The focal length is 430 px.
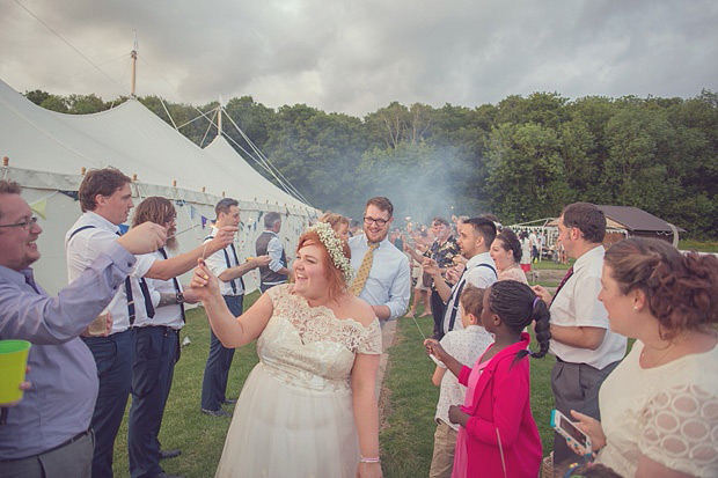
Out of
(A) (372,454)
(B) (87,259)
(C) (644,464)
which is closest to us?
(C) (644,464)

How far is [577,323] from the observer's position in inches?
116

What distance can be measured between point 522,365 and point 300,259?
56.3 inches

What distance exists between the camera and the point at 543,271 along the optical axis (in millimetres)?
21156

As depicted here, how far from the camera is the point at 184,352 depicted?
286 inches

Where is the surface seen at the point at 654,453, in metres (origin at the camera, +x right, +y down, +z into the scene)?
(1.01, 0.73, 1.47)

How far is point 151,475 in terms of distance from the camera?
362cm

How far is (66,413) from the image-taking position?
198cm

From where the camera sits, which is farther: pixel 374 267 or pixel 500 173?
pixel 500 173

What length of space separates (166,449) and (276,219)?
12.9ft

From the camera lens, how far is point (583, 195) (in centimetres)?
4141

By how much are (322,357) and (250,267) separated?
2465mm

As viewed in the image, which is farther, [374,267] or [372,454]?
[374,267]

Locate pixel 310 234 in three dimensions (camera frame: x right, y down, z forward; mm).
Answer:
(-284, -27, 2537)

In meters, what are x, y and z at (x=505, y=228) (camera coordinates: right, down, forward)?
(1.52, -0.11, 4.47)

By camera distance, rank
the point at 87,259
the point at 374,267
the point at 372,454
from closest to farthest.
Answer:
the point at 372,454, the point at 87,259, the point at 374,267

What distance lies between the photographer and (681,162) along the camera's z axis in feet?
131

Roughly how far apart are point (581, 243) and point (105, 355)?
141 inches

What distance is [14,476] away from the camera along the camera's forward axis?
181 centimetres

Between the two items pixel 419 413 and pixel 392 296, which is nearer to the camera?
pixel 392 296

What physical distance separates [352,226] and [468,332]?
9811 mm

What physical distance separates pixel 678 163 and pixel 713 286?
47926 mm

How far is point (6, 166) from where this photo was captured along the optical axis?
5242mm
